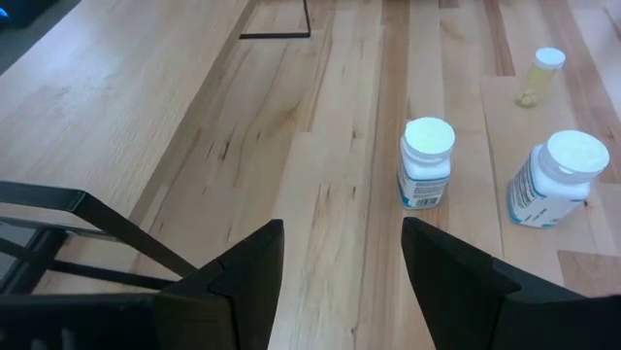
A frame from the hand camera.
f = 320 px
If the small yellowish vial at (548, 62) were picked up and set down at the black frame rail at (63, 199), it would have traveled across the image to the left.
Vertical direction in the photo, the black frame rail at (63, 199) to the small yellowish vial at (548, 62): up.
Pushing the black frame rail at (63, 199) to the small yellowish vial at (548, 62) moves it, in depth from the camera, farther
